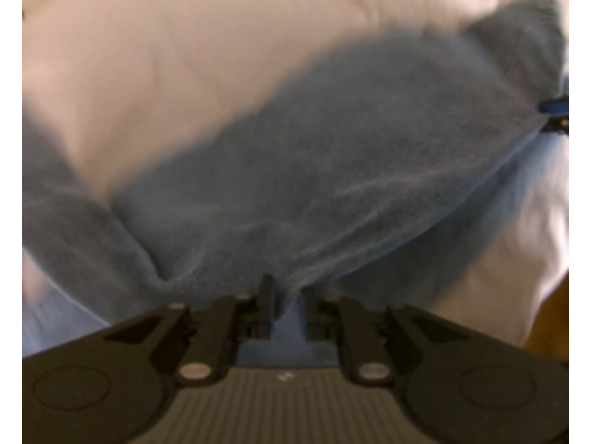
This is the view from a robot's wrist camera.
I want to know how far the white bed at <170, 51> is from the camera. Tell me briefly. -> It's roughly 32.2 cm from the lens.
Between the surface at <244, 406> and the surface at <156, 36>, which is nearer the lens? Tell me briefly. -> The closer one is the surface at <244, 406>.
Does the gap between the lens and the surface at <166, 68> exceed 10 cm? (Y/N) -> Y
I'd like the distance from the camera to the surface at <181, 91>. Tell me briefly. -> Approximately 28.7 cm.
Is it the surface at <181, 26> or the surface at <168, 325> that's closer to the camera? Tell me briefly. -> The surface at <168, 325> is closer to the camera.
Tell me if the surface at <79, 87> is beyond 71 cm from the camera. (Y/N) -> N
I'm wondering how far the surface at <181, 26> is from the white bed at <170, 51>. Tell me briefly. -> Roughly 6.8 cm in a straight line.
